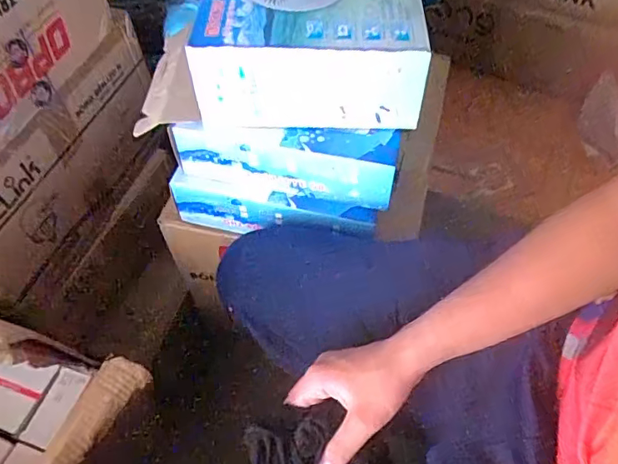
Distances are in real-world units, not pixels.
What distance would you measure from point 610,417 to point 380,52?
37.9 cm

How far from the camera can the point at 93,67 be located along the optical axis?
2.297 ft

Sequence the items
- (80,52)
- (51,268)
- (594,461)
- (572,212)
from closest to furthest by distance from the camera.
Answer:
1. (594,461)
2. (572,212)
3. (80,52)
4. (51,268)

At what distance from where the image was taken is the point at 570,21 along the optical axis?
1.341 metres

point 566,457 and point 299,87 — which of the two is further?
point 299,87

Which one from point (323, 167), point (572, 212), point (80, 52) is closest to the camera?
point (572, 212)

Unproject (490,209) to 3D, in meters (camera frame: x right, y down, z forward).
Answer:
(0.457, -0.058, 1.280)

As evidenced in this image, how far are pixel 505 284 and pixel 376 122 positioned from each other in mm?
248

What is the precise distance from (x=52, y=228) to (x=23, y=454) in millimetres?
390

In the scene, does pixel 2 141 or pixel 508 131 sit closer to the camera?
pixel 2 141

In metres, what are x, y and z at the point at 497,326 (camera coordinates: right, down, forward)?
(0.169, 0.084, 0.460)

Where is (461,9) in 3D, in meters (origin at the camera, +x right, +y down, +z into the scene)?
(0.425, -0.619, 1.382)

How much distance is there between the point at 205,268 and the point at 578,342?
551mm

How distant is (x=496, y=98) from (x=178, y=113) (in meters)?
1.035

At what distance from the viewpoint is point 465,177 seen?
4.278 ft

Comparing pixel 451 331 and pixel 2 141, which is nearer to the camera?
pixel 451 331

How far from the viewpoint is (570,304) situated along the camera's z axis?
1.505 ft

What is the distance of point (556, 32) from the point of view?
1.352m

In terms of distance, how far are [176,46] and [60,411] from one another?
2.031 ft

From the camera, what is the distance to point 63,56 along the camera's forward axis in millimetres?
639

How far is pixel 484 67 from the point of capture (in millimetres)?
1378

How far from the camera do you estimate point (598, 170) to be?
4.361 feet

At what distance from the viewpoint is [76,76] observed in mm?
659
